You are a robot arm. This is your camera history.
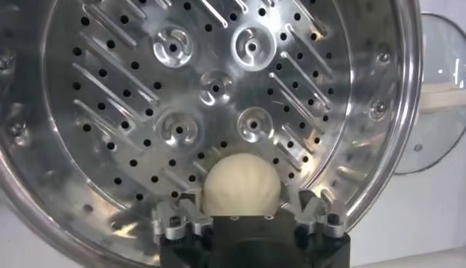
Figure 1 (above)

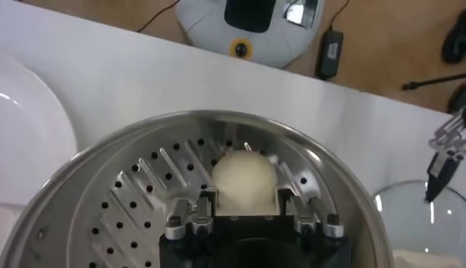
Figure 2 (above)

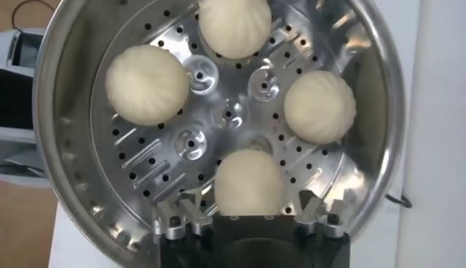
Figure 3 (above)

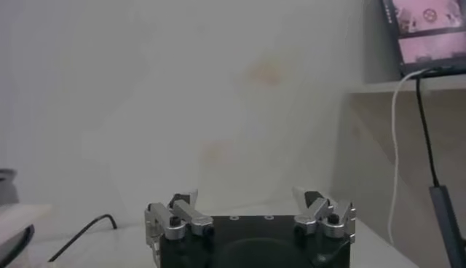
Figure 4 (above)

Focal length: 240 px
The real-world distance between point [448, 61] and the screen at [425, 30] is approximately 0.086 m.
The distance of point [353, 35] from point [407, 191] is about 0.418 m.
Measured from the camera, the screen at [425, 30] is 0.540 m away.
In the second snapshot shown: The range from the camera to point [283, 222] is 0.157 m.
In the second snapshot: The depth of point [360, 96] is 0.405 m.
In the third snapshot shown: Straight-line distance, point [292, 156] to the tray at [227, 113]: 0.085 m.
